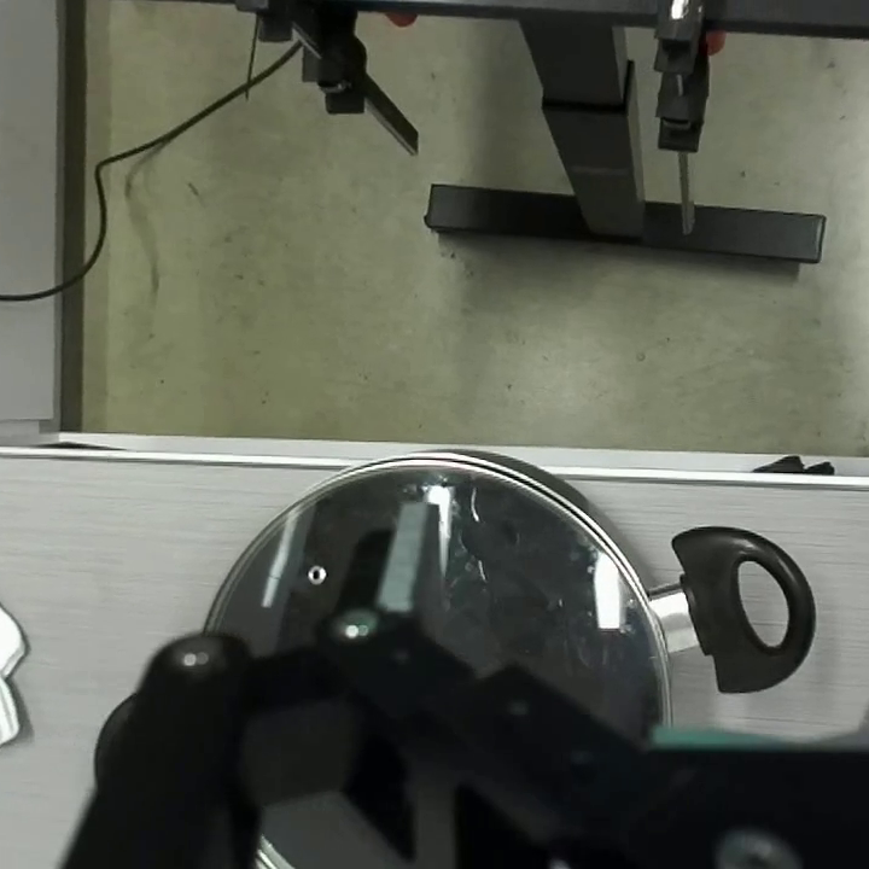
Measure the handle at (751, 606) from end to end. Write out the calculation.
Physical size: about 7.8 cm
Edges: (727, 527), (775, 684)
Size in pixels = sqrt((775 - 727)^2 + (684 - 527)^2) = 164 px
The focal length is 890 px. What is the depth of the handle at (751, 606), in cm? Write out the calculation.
Distance = focal length * physical size / size in pixels = 890 * 7.8 / 164 = 42.3 cm
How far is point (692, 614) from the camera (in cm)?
43.7
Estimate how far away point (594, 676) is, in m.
0.465
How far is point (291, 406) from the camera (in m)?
1.622
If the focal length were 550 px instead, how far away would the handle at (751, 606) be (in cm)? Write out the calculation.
Distance = focal length * physical size / size in pixels = 550 * 7.8 / 164 = 26.2 cm
